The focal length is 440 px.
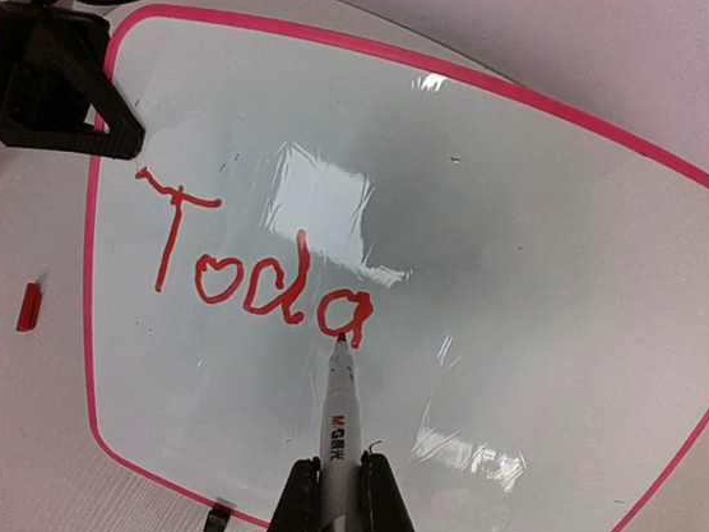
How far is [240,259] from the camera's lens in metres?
0.196

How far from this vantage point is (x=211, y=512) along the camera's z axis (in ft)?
0.796

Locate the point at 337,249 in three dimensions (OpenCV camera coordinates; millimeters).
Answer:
(-7, -7, 188)

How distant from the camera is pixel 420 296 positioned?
18.9 cm

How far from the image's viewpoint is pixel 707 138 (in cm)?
39.2

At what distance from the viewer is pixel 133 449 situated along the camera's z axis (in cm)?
25.0

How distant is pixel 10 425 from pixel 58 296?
119mm

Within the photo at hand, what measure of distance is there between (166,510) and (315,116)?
280 millimetres

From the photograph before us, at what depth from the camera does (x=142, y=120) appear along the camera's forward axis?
0.592 feet

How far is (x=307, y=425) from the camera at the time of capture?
0.219 meters

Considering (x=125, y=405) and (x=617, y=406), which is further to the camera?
(x=125, y=405)

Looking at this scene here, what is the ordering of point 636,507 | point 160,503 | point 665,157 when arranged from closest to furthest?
point 665,157 < point 636,507 < point 160,503

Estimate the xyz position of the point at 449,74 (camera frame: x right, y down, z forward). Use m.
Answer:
(0.037, -0.074, 0.157)

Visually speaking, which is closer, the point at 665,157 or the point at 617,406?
the point at 665,157

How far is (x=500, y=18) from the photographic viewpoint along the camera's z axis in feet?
1.450

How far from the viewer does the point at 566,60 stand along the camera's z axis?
0.437m

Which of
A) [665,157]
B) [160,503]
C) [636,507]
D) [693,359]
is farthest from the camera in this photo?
[160,503]

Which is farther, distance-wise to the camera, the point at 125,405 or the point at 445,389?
the point at 125,405

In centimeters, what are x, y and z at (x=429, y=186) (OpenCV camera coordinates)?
(3.0, -3.2, 17.4)

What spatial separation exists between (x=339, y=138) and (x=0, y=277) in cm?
35.3

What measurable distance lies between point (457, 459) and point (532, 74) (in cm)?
46.6

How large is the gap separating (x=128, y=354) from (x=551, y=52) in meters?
0.519

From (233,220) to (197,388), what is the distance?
9.9 cm
